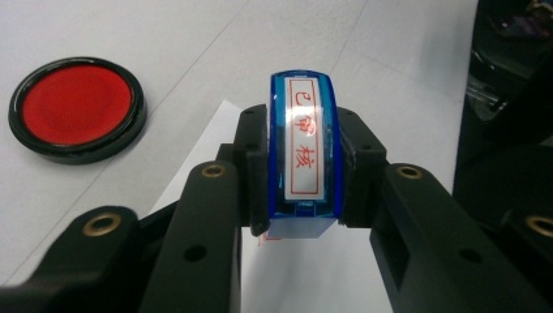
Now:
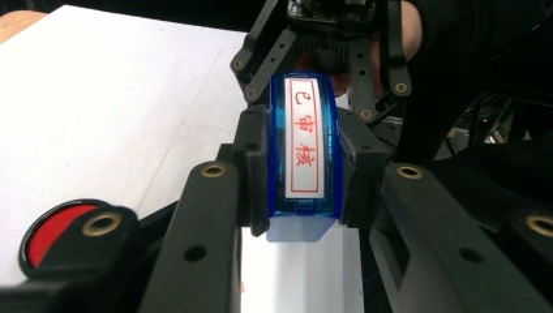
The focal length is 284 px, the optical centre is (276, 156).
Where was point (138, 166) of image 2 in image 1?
[180, 40]
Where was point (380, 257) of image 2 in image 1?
on the gripper
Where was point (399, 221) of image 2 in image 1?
on the gripper
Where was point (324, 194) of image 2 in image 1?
moved
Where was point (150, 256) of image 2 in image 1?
on the gripper
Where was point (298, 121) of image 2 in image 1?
moved
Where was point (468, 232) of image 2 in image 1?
on the gripper
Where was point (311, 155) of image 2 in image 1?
moved
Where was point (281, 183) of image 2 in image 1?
moved
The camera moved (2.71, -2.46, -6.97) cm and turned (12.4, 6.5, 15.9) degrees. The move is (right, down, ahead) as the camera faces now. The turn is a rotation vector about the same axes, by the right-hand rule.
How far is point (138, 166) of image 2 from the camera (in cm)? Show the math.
In image 1: (180, 40)
Lens distortion: small
Corrected for the turn = (180, 40) rotated by (-12.4, -6.5, -15.9) degrees = (129, 137)
Disparity in y = 137 - 166 = -29 px
Pixels from centre = 137 - 156 = -19 px
Depth = (focal length * move down - pixels from centre * move ahead) / disparity = (284 * (-2.46) - (-19) * (-6.97)) / (-29) = (-698.64 - 132.43) / (-29) = -831.07 / (-29) = 28.7 cm
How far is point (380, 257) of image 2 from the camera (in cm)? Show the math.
In image 1: it moves with the camera, so can't triangulate
Depth: about 8.2 cm
